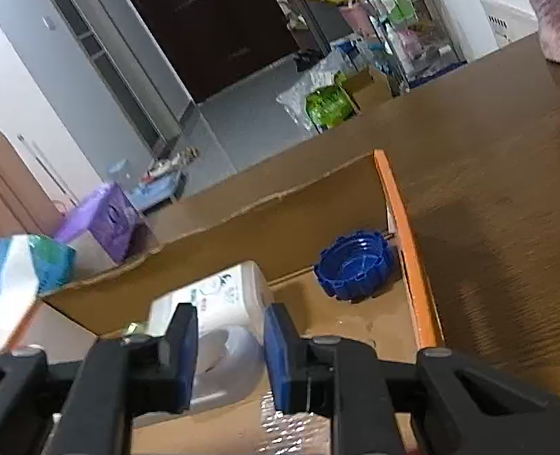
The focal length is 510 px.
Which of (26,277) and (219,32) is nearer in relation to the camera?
(26,277)

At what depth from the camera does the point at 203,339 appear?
326 mm

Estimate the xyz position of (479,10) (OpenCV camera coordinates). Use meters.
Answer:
(0.634, -0.657, 1.407)

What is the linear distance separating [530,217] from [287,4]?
417.5 centimetres

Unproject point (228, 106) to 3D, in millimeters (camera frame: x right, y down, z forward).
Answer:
(-447, -1057, 4386)

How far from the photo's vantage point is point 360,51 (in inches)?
105.33

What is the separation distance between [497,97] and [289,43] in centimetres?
439.3

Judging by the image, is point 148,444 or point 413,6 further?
point 413,6

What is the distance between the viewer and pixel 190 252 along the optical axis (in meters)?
0.392

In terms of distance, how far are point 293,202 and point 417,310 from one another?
0.569ft

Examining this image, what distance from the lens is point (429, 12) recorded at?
179.7 cm

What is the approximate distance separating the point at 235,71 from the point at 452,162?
4.543 metres

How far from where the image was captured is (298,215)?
371 millimetres

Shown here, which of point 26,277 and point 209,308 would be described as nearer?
point 209,308

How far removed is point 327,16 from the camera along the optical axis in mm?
2850

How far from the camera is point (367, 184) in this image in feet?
1.167

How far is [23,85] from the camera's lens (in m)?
2.534

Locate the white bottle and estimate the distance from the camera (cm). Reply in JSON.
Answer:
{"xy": [220, 299], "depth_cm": 33.9}

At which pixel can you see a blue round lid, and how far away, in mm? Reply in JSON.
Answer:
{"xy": [354, 266], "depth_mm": 343}
